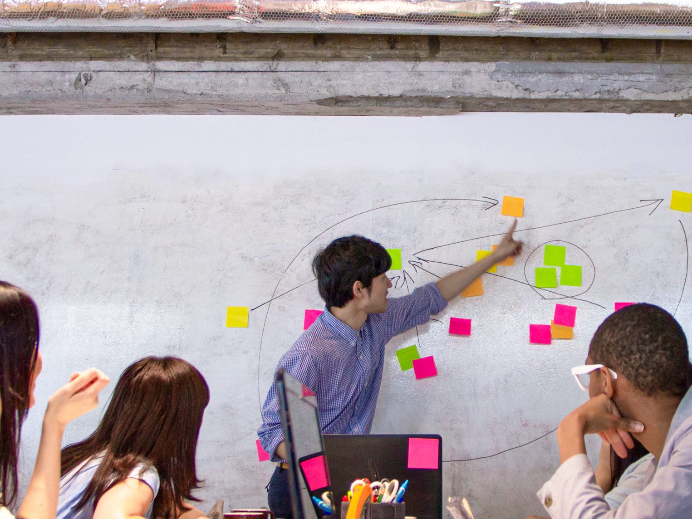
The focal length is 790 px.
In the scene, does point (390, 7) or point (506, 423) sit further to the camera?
point (506, 423)

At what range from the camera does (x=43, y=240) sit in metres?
3.46

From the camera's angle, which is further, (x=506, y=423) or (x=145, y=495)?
(x=506, y=423)

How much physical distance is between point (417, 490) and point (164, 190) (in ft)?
6.60

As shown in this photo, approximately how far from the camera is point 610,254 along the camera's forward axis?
334 centimetres

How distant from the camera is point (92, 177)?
3.50 metres

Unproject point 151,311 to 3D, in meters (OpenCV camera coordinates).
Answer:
(-0.84, 0.23, 3.40)

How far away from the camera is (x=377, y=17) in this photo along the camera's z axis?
9.02ft

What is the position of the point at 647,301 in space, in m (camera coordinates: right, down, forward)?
(1.27, 0.18, 3.30)

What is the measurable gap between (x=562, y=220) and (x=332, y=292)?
1065 mm

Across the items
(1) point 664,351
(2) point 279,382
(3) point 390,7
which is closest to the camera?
(2) point 279,382

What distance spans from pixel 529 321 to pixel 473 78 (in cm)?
105

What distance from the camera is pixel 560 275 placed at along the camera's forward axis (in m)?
3.34

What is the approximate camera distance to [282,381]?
2.89 feet

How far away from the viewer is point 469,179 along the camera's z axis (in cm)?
343

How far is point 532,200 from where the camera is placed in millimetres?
3403

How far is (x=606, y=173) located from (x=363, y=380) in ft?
4.56

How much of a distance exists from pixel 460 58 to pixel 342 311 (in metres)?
1.15

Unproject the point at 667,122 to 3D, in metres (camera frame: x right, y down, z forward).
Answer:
(1.41, -0.60, 3.46)

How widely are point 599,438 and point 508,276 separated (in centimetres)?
77

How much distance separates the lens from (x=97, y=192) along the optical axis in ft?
11.5

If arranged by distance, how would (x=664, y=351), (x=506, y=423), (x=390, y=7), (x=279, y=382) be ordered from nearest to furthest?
(x=279, y=382)
(x=664, y=351)
(x=390, y=7)
(x=506, y=423)

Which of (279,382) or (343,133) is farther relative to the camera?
(343,133)
